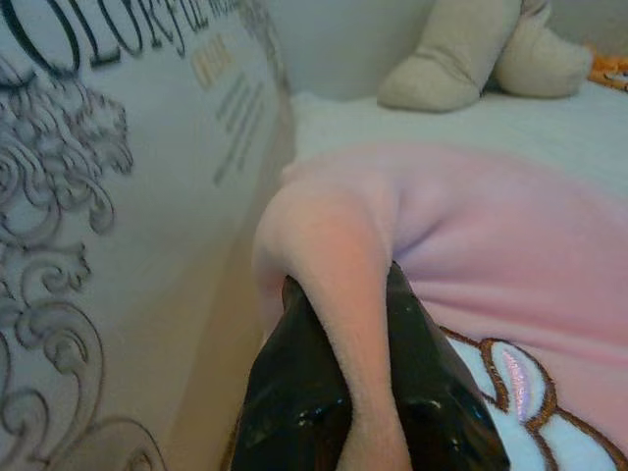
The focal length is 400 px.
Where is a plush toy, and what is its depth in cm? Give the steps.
Pixel: (474, 38)
Opposite edges: (412, 55), (591, 55)
Span in the image = 591 − 412 = 179 px
Physical span ≈ 37.1 cm
Distance from the camera = focal length × physical span / span in the image = 400 × 37.1 / 179 = 82.9 cm
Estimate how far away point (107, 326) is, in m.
0.20
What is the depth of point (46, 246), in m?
0.17
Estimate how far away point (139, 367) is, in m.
0.21
